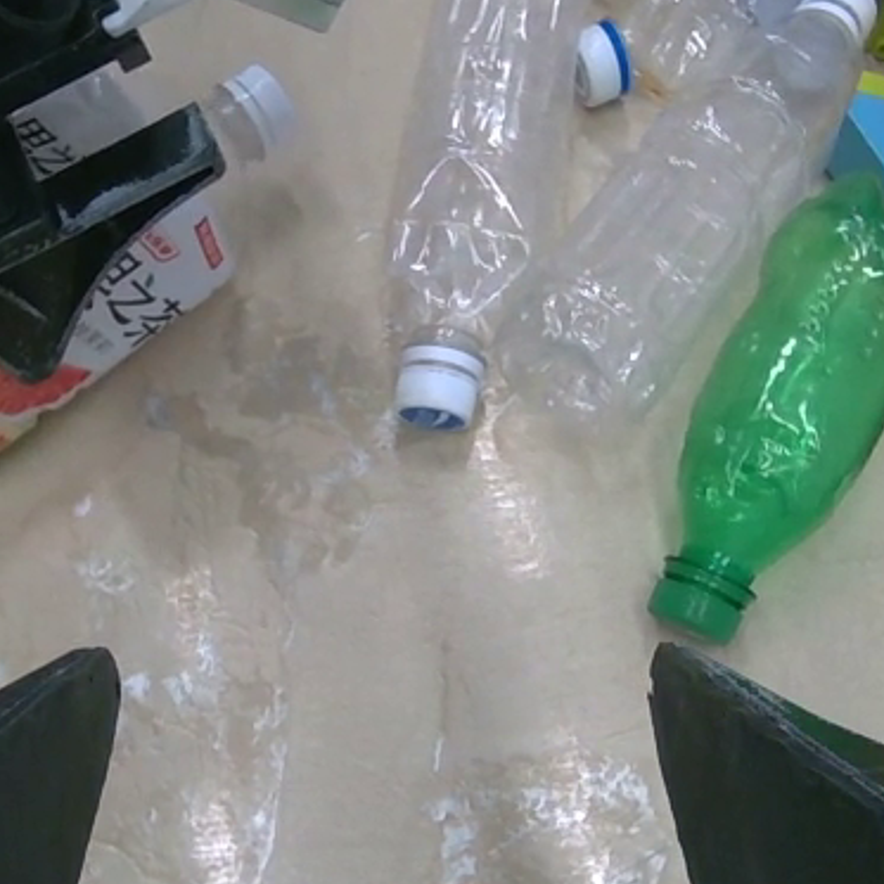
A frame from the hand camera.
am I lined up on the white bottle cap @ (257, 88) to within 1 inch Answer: no
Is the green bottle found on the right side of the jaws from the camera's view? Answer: yes
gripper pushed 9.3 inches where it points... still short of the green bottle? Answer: no
